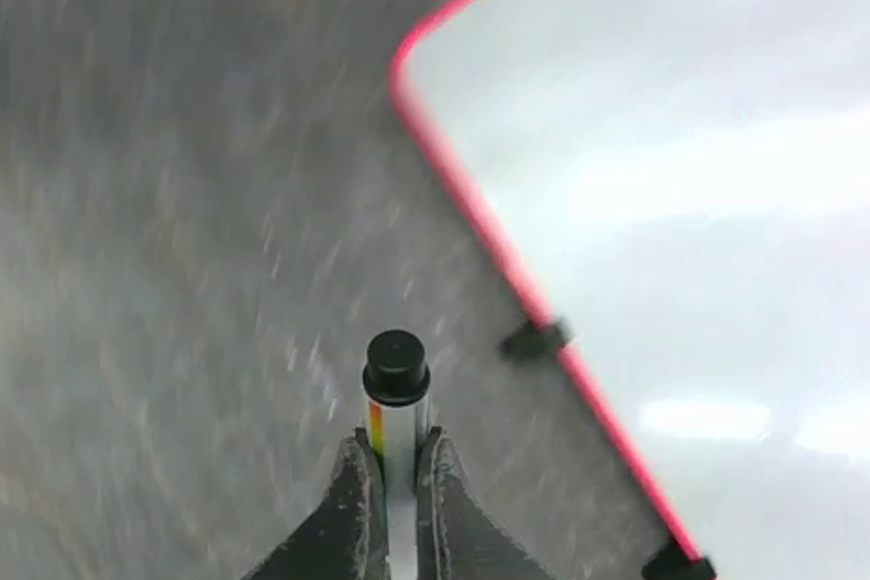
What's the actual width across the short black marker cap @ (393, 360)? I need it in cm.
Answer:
Probably around 1.0 cm.
